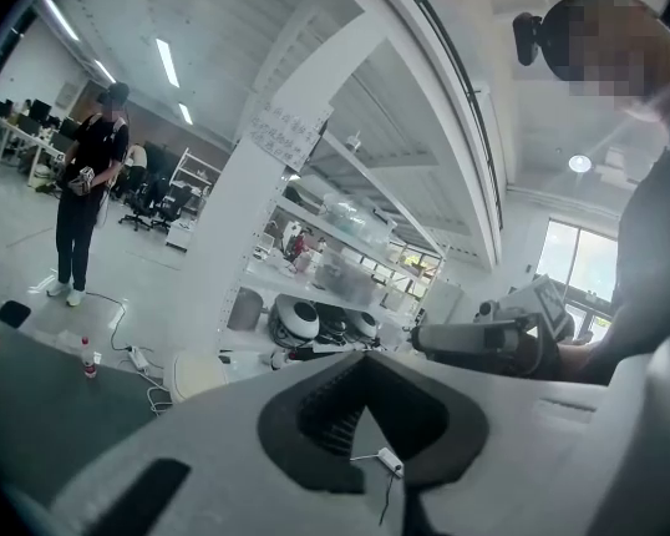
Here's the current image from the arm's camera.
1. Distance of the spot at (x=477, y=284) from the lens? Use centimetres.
Somewhere near 382.6 centimetres.
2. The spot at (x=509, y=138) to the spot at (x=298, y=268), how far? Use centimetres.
I get 494.6 centimetres.
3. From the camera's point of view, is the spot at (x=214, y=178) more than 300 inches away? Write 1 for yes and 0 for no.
0
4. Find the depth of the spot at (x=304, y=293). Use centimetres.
Somewhere near 117.3 centimetres.
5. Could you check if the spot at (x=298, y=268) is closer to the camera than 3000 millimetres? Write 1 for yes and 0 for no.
1
